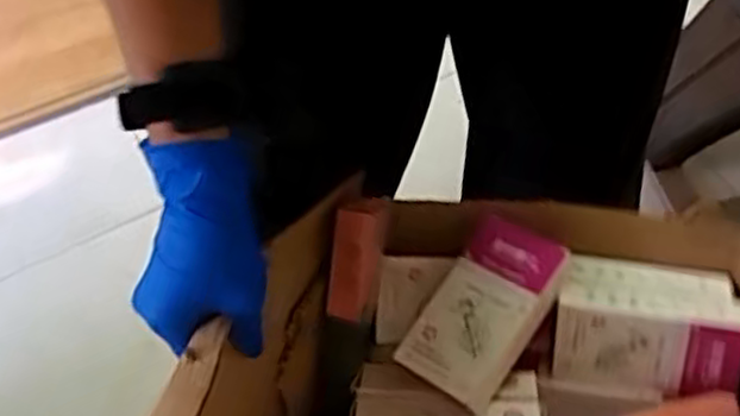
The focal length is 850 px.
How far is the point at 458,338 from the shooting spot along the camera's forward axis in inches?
22.45

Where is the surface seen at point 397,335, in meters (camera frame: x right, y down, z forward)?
(0.020, 0.093, 0.613)

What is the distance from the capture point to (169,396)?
437 mm

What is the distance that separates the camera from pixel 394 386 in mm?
578

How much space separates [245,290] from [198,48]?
5.43 inches

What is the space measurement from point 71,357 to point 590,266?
89.5 cm

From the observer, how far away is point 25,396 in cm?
121.4

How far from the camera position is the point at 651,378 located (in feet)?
1.98

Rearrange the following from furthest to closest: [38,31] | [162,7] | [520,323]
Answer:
[38,31] → [520,323] → [162,7]

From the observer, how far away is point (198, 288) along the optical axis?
0.48 metres

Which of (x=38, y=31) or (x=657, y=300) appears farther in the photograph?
(x=38, y=31)

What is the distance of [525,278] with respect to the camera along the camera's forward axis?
0.58m

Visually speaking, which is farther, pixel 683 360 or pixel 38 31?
pixel 38 31

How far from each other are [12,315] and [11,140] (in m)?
0.35

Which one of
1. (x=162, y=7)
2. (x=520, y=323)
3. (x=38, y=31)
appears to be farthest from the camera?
(x=38, y=31)

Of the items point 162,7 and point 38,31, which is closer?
point 162,7

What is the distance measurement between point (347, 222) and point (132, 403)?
769mm

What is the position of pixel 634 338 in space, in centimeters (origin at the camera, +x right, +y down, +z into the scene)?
(18.0, 8.9, 57.3)

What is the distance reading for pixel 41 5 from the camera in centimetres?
163.9

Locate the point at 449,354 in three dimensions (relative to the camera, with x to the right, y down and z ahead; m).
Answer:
(0.053, 0.098, 0.566)

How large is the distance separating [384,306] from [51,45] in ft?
4.00

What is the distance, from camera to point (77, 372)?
1.24 m

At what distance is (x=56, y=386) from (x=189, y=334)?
33.14 inches
